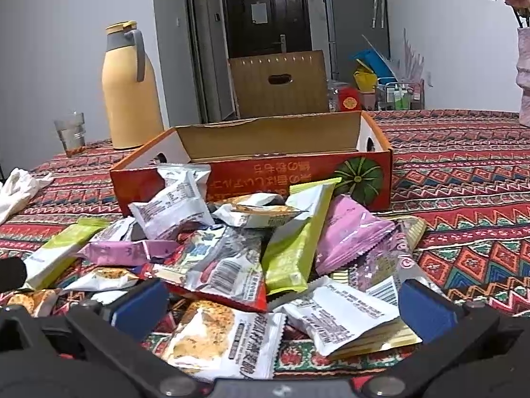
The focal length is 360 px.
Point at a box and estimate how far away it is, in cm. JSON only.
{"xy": [283, 84], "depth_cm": 138.3}
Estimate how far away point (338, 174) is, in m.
0.369
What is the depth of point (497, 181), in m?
0.426
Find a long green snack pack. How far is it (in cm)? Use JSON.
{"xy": [289, 255], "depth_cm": 27.2}
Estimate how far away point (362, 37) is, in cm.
295.5
